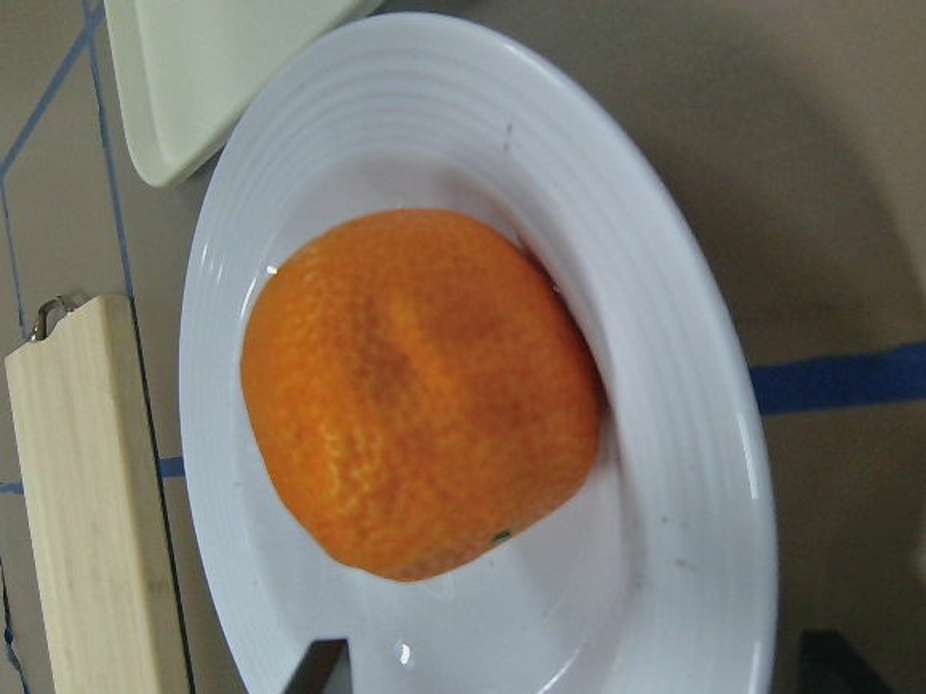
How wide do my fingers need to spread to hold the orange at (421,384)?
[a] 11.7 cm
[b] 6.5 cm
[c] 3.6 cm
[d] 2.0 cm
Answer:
b
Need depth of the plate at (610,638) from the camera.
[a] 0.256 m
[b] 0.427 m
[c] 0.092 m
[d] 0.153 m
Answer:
d
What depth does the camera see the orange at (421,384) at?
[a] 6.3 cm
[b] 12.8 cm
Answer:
b
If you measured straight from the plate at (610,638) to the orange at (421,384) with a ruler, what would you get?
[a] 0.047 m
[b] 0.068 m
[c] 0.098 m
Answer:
b
